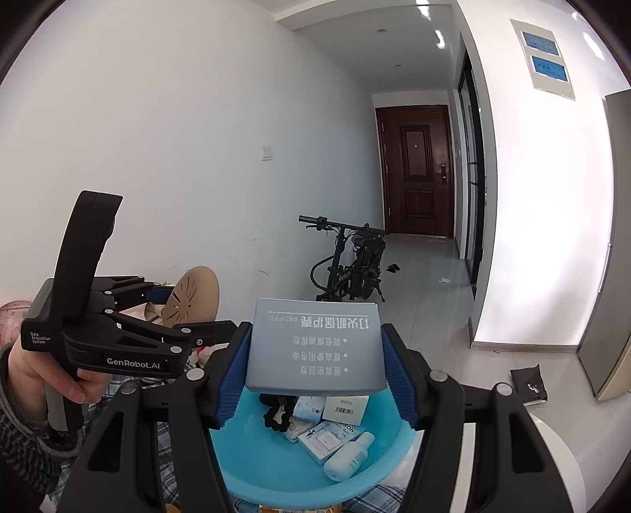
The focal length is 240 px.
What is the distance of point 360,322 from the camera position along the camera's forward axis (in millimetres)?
114

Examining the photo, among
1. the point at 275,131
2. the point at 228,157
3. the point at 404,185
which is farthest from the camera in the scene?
the point at 404,185

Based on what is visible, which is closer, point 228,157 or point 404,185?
point 228,157

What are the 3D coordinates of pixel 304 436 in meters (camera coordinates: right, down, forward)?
(-0.014, 0.250, 0.291)

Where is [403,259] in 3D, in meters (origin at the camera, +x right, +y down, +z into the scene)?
(1.149, -0.077, 2.974)

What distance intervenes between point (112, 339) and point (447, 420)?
0.528ft

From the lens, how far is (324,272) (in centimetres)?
206.5

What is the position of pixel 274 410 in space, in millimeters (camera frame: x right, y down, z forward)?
(-64, 235, 339)

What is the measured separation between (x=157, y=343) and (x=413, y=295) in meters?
2.25

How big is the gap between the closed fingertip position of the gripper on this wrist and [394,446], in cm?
17.5

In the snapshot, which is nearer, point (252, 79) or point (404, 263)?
point (252, 79)

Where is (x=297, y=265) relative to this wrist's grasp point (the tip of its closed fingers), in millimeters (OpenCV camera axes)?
(-115, -35, 1573)

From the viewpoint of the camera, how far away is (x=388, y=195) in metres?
3.78

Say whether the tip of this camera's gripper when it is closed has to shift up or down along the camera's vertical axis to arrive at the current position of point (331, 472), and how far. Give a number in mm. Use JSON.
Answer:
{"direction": "down", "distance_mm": 224}

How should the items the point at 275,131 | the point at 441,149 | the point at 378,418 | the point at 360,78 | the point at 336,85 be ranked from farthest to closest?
the point at 441,149 > the point at 360,78 > the point at 336,85 > the point at 275,131 > the point at 378,418

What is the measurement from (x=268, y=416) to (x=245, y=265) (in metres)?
0.98

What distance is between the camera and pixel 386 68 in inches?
84.91

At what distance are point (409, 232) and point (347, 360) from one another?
13.487 ft

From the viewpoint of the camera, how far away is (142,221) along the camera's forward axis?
0.70 metres

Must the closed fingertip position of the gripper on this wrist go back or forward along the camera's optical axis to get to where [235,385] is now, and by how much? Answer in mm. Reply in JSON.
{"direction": "back", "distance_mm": 46}

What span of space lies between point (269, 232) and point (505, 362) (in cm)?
171.6

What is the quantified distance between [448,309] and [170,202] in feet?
6.73

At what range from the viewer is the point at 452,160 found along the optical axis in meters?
3.04

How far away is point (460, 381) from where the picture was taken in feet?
3.59

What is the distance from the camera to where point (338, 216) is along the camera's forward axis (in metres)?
2.24

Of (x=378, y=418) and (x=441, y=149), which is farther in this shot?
(x=441, y=149)

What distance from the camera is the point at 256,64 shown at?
1033 millimetres
